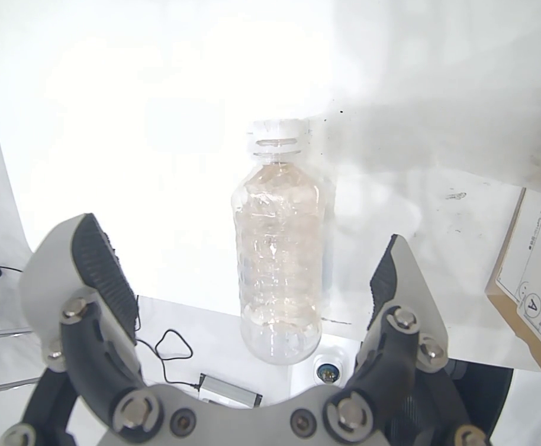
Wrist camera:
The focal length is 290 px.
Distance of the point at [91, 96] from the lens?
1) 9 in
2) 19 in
1) 9 in
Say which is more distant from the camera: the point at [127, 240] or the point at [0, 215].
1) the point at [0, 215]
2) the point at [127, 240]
1) the point at [0, 215]
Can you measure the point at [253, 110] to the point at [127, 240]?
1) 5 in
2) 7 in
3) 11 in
2) 7 in
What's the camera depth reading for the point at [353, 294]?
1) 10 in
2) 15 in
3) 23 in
1) 10 in
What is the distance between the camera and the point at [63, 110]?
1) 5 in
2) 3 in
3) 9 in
3) 9 in
